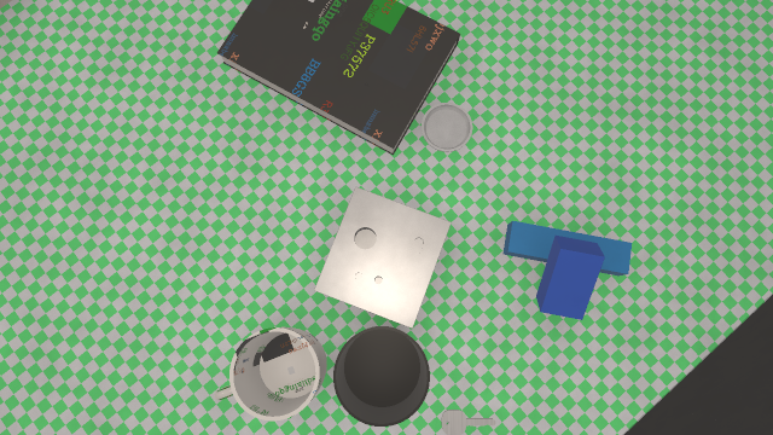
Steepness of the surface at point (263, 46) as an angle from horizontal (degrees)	0
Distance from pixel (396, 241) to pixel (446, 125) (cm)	16.0
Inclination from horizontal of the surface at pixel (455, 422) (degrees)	0
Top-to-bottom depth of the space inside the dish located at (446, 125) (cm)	0.7
